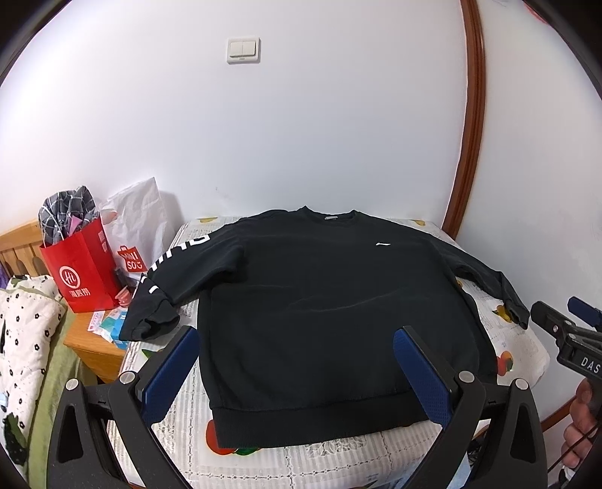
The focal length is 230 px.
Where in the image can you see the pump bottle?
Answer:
can't see any pump bottle
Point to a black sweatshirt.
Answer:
[324, 301]
